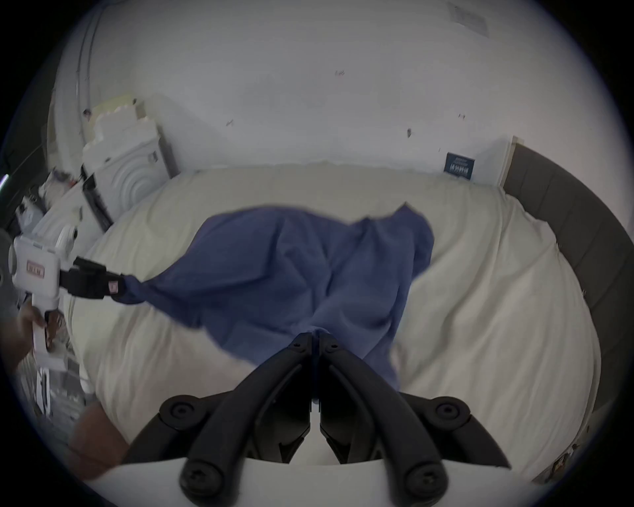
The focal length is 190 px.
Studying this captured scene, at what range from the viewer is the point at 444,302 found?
257 mm

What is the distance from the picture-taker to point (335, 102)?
0.704m

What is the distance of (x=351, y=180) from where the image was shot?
24.63 inches

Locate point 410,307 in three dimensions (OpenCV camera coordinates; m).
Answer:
(0.144, 0.083, 0.261)

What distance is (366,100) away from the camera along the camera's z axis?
666mm

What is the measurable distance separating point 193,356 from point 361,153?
1011 millimetres

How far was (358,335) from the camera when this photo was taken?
208 millimetres

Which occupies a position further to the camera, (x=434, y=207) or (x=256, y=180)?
(x=256, y=180)

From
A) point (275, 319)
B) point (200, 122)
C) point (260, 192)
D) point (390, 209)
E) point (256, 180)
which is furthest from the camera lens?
point (200, 122)

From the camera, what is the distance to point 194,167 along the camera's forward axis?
1.093 m

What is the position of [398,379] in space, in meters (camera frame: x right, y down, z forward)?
(0.103, 0.159, 0.187)

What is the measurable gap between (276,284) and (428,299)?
0.249 meters

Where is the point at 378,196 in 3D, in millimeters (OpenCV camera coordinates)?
(182, -170, 524)

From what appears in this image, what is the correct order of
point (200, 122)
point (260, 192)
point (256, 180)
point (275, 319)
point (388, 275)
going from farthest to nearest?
point (200, 122), point (256, 180), point (260, 192), point (388, 275), point (275, 319)

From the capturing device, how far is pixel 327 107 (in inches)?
28.76

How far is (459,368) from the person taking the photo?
0.578 ft

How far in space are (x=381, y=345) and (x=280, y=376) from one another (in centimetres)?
19.1

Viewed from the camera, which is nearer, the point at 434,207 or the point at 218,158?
the point at 434,207

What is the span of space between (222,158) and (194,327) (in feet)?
3.762

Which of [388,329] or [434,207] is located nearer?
[388,329]

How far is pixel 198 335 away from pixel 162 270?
21.8cm

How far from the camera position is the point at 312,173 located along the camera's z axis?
696mm

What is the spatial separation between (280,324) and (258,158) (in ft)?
3.399
